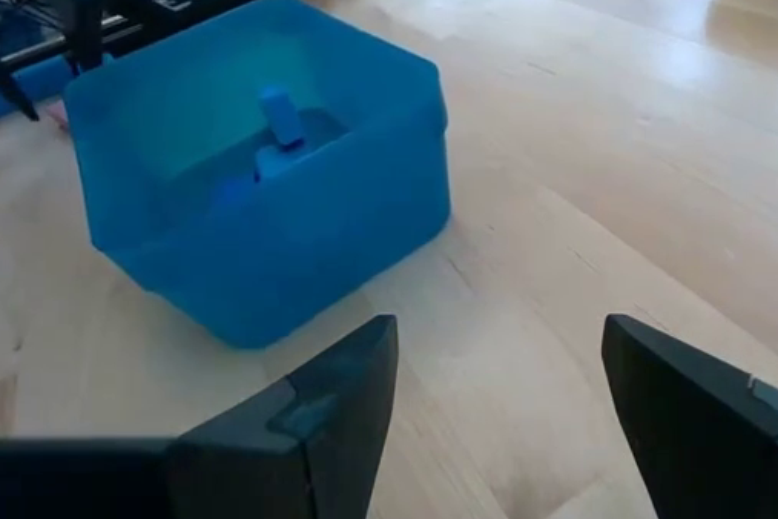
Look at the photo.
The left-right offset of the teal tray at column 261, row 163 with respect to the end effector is 11.8 centimeters to the left.
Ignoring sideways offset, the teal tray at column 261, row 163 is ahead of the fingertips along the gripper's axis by 16.9 centimeters.
